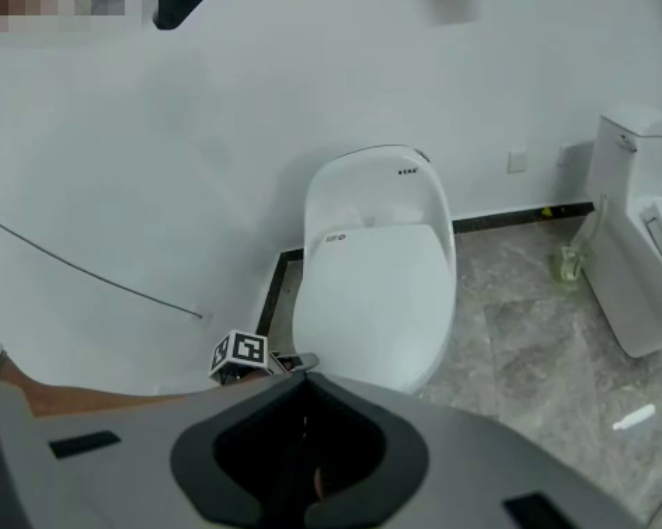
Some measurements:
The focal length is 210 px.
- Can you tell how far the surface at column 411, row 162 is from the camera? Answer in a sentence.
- I'd say 48.5 centimetres.
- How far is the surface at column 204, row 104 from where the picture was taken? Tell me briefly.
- 61.0 centimetres from the camera.
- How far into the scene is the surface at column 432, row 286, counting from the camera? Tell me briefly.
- Roughly 44.2 centimetres.
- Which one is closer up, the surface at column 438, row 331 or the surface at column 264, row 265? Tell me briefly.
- The surface at column 438, row 331.
